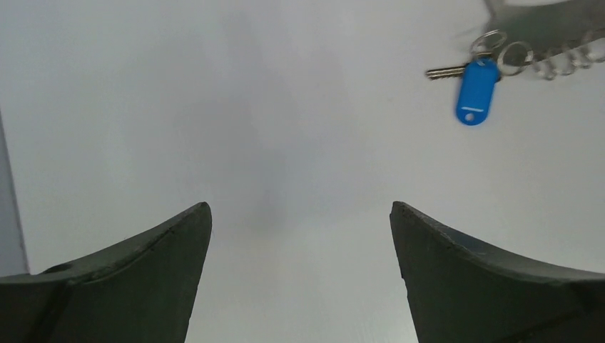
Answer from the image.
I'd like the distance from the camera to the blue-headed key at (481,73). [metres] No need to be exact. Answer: 0.22m.
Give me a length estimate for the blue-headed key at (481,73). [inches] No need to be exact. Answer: 2in.
